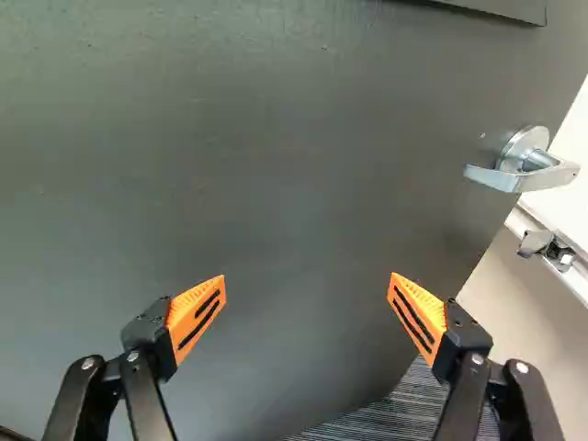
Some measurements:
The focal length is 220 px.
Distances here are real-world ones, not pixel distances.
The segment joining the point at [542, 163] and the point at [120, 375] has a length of 509 mm.
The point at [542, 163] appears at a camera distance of 307 mm.
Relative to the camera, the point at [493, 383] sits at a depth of 96 mm.
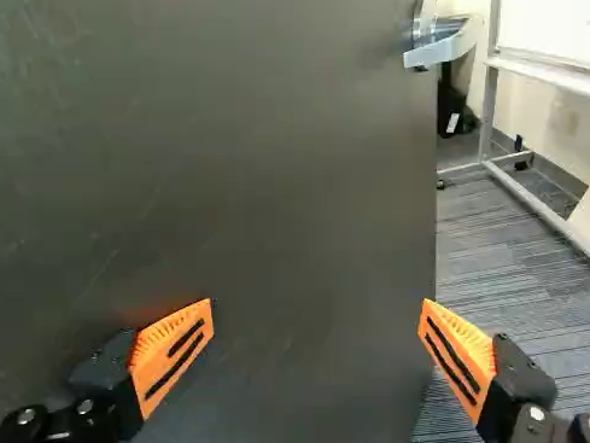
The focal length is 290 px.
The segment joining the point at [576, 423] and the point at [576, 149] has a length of 1818 mm.
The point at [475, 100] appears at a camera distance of 2239 mm.
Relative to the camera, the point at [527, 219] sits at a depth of 1381 mm.
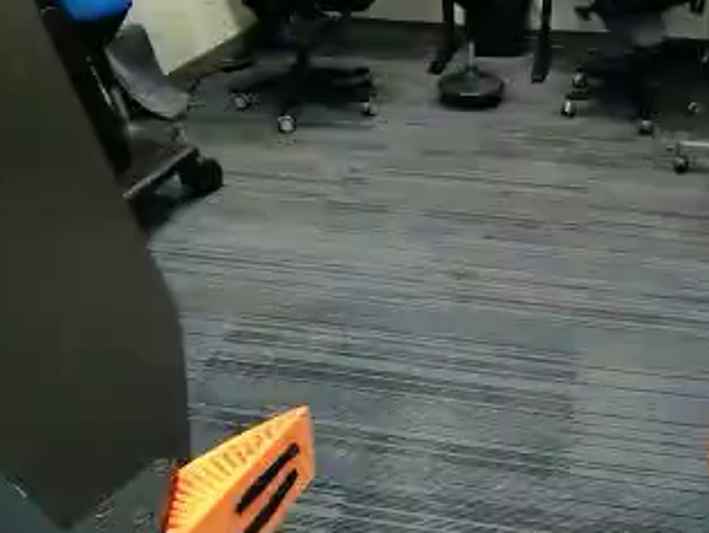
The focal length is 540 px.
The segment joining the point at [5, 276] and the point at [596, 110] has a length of 2329 mm.
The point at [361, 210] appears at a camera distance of 1911 mm.
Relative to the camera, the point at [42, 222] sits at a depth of 883 mm.
